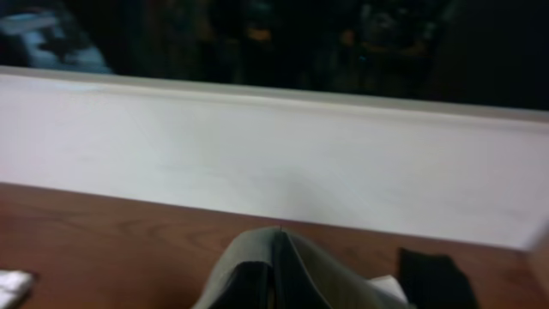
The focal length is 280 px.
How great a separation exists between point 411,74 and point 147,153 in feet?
2.193

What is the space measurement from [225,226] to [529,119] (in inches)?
29.54

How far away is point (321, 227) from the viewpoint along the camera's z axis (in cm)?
79.5

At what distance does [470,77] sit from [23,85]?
102.1 centimetres

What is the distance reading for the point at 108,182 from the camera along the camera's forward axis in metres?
0.832

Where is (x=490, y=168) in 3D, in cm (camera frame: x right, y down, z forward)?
(49.9, 3.6, 62.9)

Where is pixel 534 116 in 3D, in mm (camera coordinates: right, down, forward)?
(546, -76, 572)

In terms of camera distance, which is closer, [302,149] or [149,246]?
[302,149]

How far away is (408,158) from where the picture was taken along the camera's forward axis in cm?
64.4

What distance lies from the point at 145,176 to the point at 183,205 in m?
0.140

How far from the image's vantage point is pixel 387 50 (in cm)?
55.6

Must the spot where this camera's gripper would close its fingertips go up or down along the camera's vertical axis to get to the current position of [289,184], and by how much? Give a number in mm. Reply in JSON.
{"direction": "down", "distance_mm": 50}

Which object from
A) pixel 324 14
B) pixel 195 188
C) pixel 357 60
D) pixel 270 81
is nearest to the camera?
pixel 324 14

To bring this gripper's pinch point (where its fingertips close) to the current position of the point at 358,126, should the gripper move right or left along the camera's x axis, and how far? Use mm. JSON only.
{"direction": "right", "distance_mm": 191}

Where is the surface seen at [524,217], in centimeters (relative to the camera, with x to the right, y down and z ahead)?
(63.7, 16.3, 69.5)

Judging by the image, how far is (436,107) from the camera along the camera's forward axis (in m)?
0.586

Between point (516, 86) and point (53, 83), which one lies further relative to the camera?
point (53, 83)

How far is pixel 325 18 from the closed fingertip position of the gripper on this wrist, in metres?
0.545

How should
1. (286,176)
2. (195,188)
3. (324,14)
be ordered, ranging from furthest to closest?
1. (195,188)
2. (286,176)
3. (324,14)

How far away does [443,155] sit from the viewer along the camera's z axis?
2.058 ft

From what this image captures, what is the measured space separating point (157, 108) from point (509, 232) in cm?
95.7

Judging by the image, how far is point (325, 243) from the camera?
754mm

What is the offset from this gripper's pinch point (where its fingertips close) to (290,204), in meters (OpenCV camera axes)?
(0.052, 0.110, 0.684)

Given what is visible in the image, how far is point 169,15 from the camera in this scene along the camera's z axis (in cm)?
57.9

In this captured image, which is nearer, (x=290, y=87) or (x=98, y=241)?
(x=290, y=87)

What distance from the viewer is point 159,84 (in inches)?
25.53

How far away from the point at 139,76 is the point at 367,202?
2.158 ft
